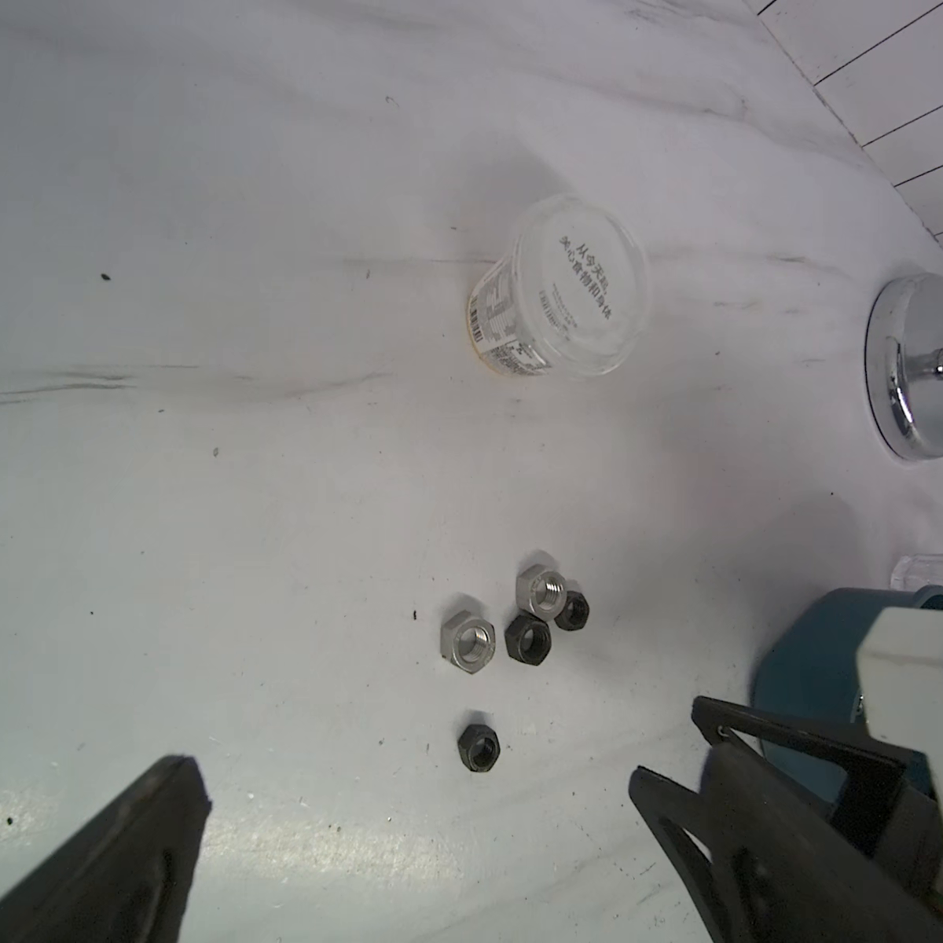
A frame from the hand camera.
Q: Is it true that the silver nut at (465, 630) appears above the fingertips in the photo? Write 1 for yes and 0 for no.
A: 1.
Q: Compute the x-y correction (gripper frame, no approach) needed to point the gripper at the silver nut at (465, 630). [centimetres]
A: Right: 1.5 cm and down: 9.2 cm.
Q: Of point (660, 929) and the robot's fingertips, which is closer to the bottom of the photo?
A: Point (660, 929).
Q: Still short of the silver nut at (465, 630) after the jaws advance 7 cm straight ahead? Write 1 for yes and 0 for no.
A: 1
